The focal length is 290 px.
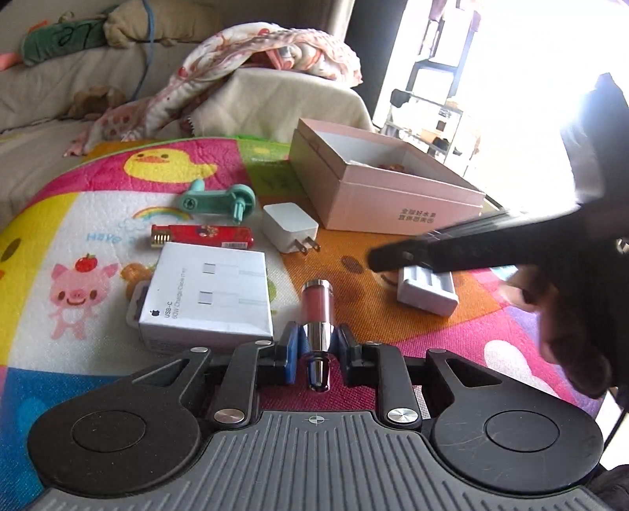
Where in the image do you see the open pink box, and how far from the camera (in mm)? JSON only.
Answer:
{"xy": [398, 204], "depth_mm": 283}

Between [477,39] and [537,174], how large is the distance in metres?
1.374

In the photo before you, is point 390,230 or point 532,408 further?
point 390,230

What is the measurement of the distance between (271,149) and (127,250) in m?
0.315

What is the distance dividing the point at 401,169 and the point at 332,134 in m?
0.119

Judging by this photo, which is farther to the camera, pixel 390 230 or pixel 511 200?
pixel 511 200

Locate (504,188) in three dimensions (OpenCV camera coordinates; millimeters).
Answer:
(1609, -608, 2075)

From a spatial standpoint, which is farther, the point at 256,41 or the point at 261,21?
the point at 261,21

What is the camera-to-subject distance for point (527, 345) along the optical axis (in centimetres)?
20.6

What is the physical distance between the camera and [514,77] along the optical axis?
5.499 feet

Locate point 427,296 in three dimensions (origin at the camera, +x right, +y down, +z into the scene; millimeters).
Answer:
(83, 26, 206)

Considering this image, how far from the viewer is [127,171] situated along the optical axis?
0.281m

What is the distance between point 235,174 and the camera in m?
0.341

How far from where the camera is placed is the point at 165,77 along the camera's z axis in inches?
31.23

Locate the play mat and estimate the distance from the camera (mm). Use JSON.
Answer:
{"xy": [346, 252], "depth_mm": 258}

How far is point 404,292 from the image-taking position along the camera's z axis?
208 mm

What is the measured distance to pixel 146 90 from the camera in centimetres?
78.8

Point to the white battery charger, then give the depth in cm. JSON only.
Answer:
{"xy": [426, 286], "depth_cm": 20.6}

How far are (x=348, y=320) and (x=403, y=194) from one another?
0.149m

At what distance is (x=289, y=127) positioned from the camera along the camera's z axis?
0.501 meters
